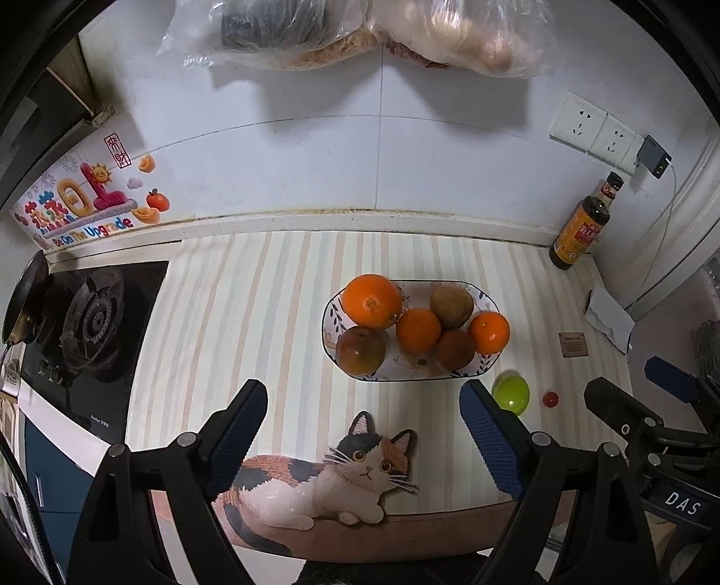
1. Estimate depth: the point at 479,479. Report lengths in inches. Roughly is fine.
12
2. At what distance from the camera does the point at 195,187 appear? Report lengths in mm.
408
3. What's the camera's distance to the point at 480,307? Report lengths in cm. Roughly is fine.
42
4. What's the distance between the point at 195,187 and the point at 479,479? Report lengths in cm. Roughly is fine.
67
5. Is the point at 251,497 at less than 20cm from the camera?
no
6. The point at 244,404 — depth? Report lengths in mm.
90
